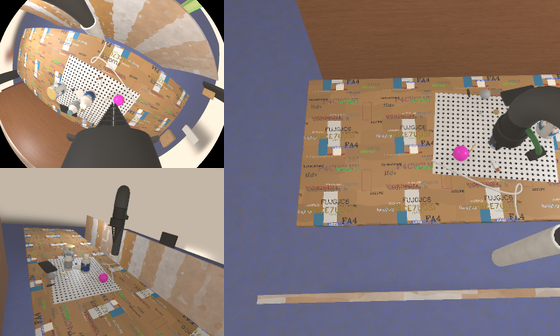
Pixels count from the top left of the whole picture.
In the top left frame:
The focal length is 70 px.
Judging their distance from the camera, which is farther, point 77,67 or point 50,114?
point 50,114

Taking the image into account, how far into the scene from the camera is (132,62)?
1.122 ft

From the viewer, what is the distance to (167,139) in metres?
1.152

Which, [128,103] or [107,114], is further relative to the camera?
[128,103]

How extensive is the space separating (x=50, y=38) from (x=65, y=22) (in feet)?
2.190

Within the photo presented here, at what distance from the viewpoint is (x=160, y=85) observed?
14.44 inches

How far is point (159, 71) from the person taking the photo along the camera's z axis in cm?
34.6

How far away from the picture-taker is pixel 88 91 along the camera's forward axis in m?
0.368

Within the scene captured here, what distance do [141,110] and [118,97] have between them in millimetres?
194

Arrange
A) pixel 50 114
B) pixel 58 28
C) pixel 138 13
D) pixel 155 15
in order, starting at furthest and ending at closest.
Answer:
pixel 58 28 → pixel 50 114 → pixel 138 13 → pixel 155 15

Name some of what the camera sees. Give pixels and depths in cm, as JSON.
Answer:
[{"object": "tile", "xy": [79, 93], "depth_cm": 39.3}, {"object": "bottle", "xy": [87, 99], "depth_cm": 30.7}, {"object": "USB stick", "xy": [99, 81], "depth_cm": 36.5}, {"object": "ball", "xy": [118, 100], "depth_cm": 34.0}, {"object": "coin", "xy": [82, 110], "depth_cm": 42.9}]

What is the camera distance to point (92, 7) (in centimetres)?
28.0

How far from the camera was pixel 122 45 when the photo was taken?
905 millimetres

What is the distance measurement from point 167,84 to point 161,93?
0.065 metres

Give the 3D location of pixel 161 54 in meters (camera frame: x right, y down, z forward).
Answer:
(0.487, -0.291, 0.577)

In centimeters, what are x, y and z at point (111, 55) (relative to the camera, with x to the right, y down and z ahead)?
(-0.3, -13.7, 33.8)

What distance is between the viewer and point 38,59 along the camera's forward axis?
34.6 centimetres

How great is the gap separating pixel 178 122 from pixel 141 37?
2409 mm
